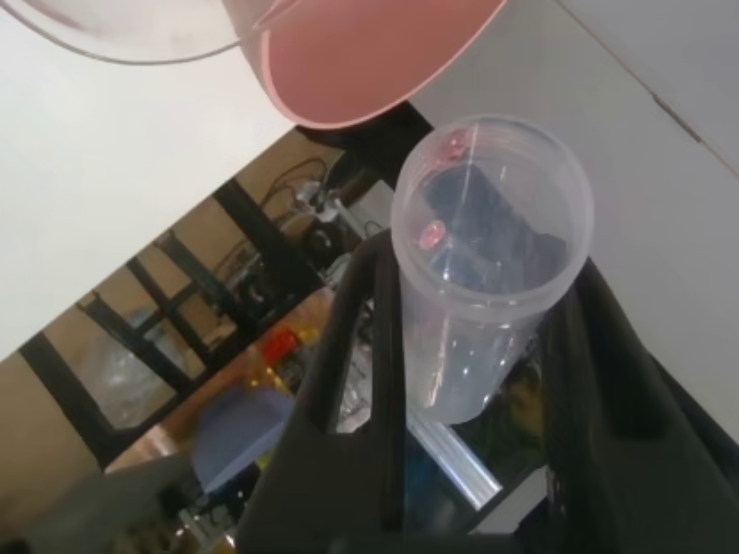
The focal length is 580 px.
- Is the spot at pixel (608, 339) further away from the camera than the spot at pixel (68, 480)? Format: JSON
- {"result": false}
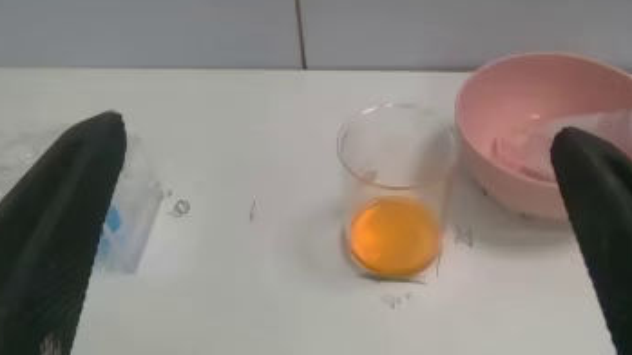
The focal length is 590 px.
- Is the spot at pixel (478, 19) further away from the camera than the spot at pixel (623, 140)? Format: JSON
- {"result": true}
